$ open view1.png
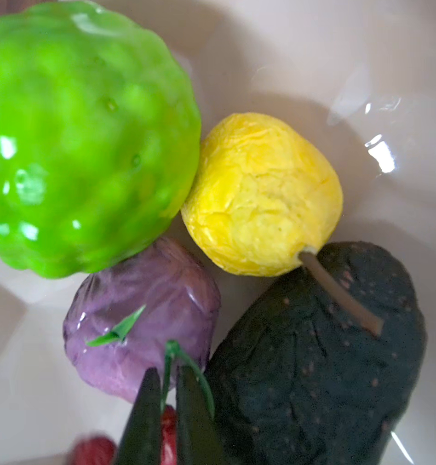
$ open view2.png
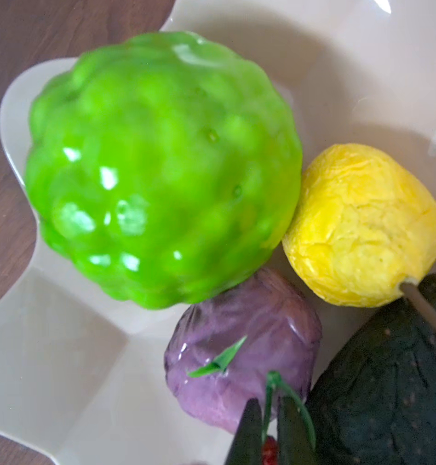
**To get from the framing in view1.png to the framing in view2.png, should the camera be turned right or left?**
Left

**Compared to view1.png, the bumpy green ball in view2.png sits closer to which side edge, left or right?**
Right

